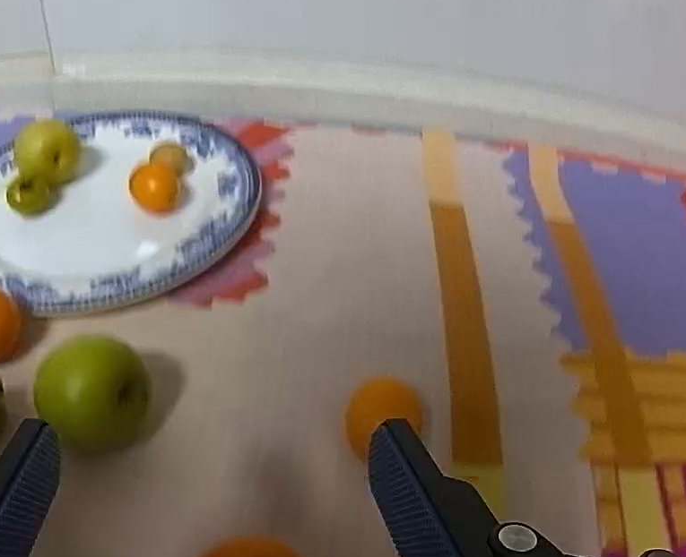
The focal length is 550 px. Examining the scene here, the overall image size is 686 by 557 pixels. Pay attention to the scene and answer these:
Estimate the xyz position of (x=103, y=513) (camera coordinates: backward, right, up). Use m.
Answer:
(-0.191, -0.091, -0.096)

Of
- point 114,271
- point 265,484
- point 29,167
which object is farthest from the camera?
point 29,167

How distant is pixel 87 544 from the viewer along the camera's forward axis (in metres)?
0.180

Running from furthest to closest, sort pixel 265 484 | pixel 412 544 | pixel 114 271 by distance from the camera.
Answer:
pixel 114 271 > pixel 265 484 > pixel 412 544

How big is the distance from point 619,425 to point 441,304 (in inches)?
4.69

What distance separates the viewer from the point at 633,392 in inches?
10.56

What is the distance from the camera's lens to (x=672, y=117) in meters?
0.407

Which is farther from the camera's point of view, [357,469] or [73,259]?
[73,259]

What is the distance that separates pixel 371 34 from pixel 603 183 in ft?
0.704

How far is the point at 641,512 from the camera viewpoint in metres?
0.216

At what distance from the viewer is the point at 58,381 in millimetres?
188

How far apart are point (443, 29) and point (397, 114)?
2.98 inches

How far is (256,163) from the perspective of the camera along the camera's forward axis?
35.9 centimetres

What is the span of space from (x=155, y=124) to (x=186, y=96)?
0.034 m

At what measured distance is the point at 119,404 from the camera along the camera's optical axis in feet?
0.641

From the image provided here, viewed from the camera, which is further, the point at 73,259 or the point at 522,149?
the point at 522,149

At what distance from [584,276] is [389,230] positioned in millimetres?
131

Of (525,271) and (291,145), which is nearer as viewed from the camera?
(525,271)

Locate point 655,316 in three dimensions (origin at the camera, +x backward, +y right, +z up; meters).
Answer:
(-0.314, 0.204, -0.024)

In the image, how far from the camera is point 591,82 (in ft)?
1.300

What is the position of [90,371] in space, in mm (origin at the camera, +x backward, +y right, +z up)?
(-190, -94, -36)

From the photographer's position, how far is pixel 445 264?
327 millimetres

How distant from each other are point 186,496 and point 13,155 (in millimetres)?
302
